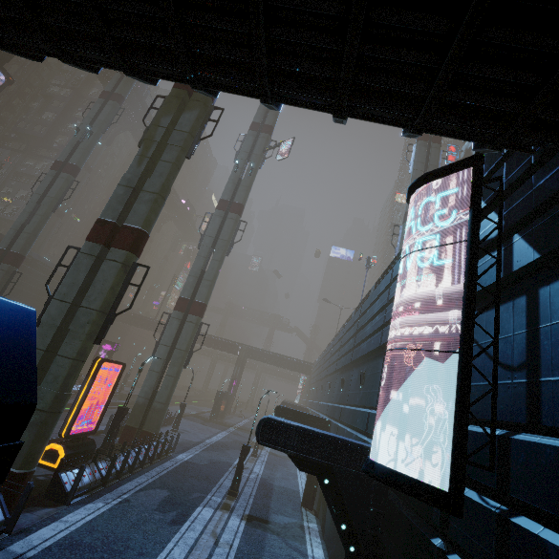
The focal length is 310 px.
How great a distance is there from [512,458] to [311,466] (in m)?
5.31

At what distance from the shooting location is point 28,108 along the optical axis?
57.5m

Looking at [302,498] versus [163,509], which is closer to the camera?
[163,509]

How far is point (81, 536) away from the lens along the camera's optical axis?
31.3ft

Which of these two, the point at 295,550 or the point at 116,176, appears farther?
the point at 116,176

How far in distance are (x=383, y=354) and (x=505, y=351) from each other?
7299 millimetres

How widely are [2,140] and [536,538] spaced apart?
77.5m

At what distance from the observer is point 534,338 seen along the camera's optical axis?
4.31 meters

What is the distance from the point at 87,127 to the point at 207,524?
105 feet

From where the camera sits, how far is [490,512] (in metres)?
4.02

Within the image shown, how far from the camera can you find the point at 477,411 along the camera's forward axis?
5.20 m

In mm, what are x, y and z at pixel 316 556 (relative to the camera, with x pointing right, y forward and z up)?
(1529, 12307, -11288)

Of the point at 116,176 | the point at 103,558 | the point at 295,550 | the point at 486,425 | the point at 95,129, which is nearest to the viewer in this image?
the point at 486,425

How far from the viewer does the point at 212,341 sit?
56181 mm

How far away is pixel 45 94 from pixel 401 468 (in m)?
76.7

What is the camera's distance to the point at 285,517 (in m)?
15.4

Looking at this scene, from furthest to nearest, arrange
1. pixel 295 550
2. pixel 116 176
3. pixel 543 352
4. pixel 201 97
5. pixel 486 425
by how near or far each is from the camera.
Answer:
1. pixel 116 176
2. pixel 201 97
3. pixel 295 550
4. pixel 486 425
5. pixel 543 352

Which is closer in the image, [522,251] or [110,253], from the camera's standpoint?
[522,251]

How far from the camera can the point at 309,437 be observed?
26.3 ft

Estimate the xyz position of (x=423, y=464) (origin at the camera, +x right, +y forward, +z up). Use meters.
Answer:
(3.17, 6.57, -4.07)

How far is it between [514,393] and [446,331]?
2.75 meters

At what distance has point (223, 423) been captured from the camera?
136 ft

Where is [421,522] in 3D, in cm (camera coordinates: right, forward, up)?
(278, 583, -473)
